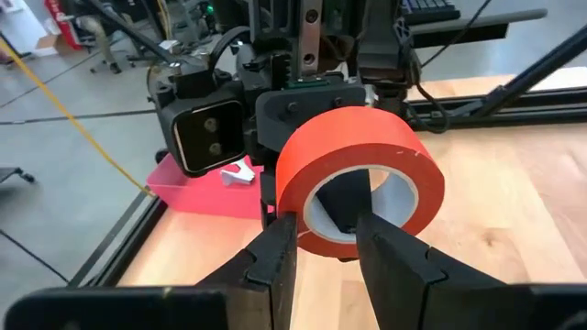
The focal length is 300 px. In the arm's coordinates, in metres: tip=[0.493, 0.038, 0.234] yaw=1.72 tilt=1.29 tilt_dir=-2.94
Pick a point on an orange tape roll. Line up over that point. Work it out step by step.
Orange tape roll: at (358, 137)
Where the gripper would land: (327, 239)
Gap right in the image ~ 0.016 m
Gap up in the image ~ 0.009 m
Image right, in the arm's axes = (cos(yaw), sin(yaw)) = (cos(1.72), sin(1.72)) = (-0.149, 0.989)
Image up, in the arm's axes = (-sin(yaw), cos(yaw)) = (-0.989, -0.149)
Move = gap right * image right + gap up * image up = 0.016 * (-0.149, 0.989) + 0.009 * (-0.989, -0.149) = (-0.011, 0.014) m
New position = tip + move = (0.493, 0.038) + (-0.011, 0.014) = (0.482, 0.052) m
Length of the move = sqrt((-0.011)**2 + 0.014**2) = 0.018 m
Lined up before moving (within 0.02 m)? 0.018 < 0.02, so yes
